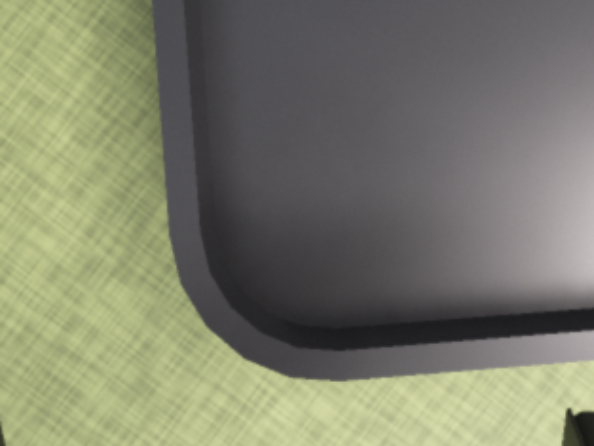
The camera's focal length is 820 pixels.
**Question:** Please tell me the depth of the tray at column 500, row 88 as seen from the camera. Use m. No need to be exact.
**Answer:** Approx. 0.22 metres.

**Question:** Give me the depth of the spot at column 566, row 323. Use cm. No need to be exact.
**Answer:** Approx. 20 centimetres.

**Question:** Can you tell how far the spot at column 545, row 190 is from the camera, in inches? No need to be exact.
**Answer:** Approx. 9 inches.

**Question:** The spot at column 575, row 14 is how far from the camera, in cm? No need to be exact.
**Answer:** Approx. 22 centimetres.

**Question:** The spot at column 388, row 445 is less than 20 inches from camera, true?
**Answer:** Yes.

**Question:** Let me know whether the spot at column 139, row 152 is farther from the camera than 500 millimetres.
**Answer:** No.

